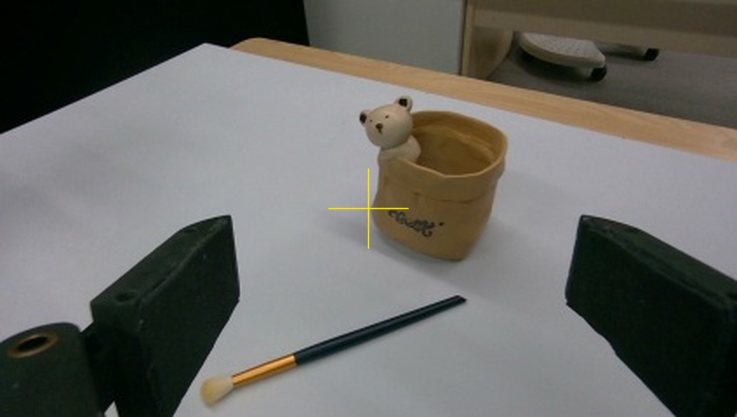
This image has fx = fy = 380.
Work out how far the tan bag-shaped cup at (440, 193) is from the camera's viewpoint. Estimated at 21.7 cm.
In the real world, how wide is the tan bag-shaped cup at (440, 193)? Close to 7.2 cm.
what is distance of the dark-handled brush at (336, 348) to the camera 21.7 cm from the camera.
